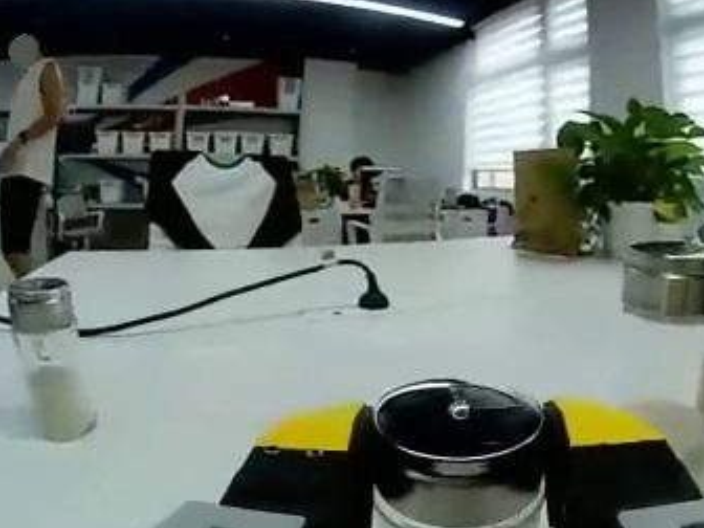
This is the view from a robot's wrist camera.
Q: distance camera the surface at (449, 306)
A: 53.0 cm
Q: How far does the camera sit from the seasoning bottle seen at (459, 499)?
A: 8.9 cm
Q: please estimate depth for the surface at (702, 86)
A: 172.8 cm
